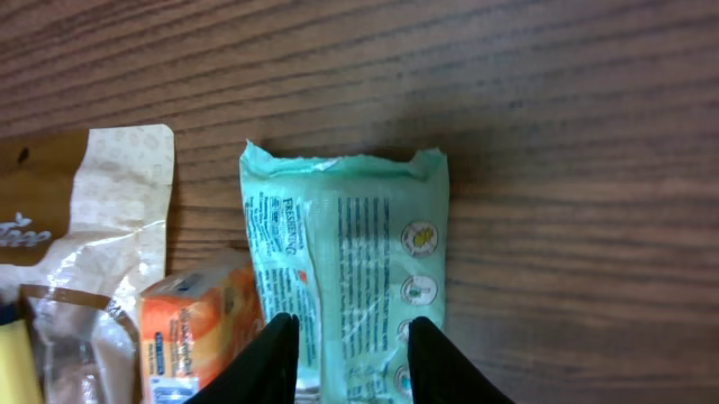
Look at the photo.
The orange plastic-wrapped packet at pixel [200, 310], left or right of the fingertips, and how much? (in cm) Left: 4.9 cm
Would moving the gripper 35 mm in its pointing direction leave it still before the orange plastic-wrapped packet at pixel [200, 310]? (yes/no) No
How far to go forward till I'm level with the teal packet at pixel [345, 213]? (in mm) Approx. 38 mm
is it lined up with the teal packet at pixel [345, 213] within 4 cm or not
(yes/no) Yes
